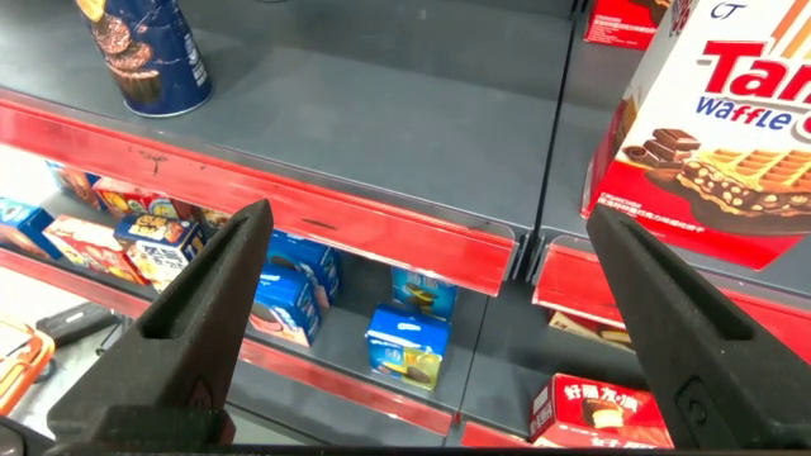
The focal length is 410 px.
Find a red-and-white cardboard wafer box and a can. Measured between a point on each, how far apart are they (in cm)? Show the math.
Red-and-white cardboard wafer box: pixel (702, 162), depth ≈ 19.6 cm
Can: pixel (140, 27), depth ≈ 26.3 cm
Difference across the image ≈ 32.9 cm
Depth difference = 26.3 − 19.6 = 6.7 cm
Straight-line distance = √(difference across the image² + depth difference²) = √(32.9² + 6.7²) = 33.6 cm
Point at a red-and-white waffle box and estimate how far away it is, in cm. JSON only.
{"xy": [589, 412], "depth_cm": 47.2}
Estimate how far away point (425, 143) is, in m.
0.307
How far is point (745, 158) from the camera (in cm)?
18.7
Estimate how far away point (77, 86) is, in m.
0.336
